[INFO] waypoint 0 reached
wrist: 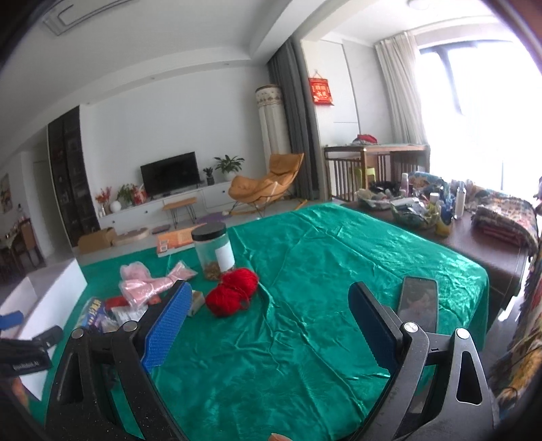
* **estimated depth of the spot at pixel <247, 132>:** 3.02 metres
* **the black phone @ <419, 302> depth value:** 0.28 metres
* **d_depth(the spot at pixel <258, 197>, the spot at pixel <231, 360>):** 1.89 metres
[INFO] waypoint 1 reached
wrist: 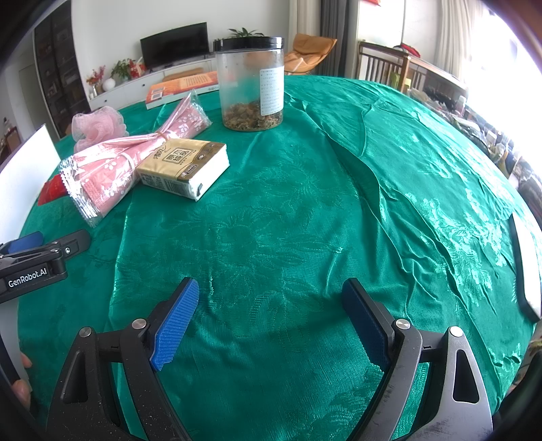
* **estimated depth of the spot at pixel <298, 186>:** 0.17 metres
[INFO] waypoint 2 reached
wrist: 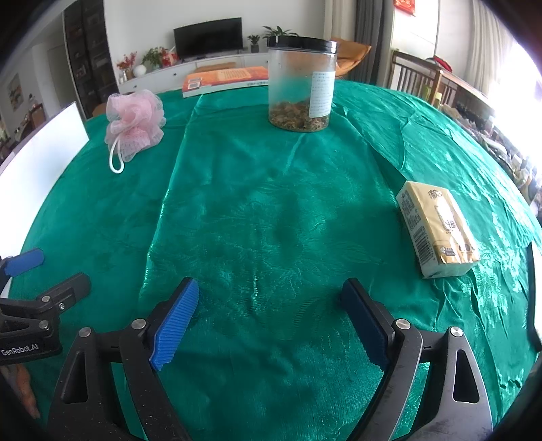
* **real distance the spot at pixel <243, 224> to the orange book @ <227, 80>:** 0.39 metres
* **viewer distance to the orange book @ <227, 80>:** 0.37 metres
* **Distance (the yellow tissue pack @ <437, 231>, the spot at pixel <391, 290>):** 0.05 metres
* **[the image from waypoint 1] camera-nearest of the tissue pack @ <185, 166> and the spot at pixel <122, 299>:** the spot at pixel <122, 299>
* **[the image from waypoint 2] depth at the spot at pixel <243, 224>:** 0.15 metres
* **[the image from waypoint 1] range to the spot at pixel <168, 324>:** 0.07 metres
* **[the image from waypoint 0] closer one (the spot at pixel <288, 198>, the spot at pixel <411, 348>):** the spot at pixel <411, 348>
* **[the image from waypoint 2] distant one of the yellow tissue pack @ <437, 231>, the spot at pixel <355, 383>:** the yellow tissue pack @ <437, 231>
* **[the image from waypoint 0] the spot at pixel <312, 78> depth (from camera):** 2.20 metres
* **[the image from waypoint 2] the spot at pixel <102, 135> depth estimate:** 0.30 metres
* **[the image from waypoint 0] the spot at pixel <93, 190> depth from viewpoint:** 2.43 metres
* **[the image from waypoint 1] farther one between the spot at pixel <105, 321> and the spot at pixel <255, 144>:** the spot at pixel <255, 144>
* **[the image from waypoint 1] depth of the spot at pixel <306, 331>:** 0.10 metres
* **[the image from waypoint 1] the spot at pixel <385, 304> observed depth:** 0.11 metres
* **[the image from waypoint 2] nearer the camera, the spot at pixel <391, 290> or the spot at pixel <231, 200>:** the spot at pixel <391, 290>
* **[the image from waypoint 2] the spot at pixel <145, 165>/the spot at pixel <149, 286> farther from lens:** the spot at pixel <145, 165>
